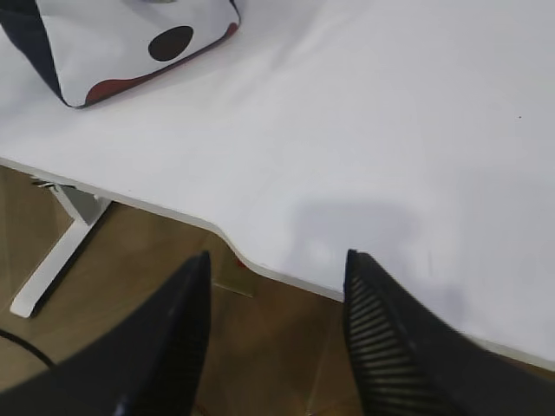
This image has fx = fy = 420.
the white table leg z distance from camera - 119.8 centimetres
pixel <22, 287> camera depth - 116.1 centimetres
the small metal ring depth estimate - not in the image
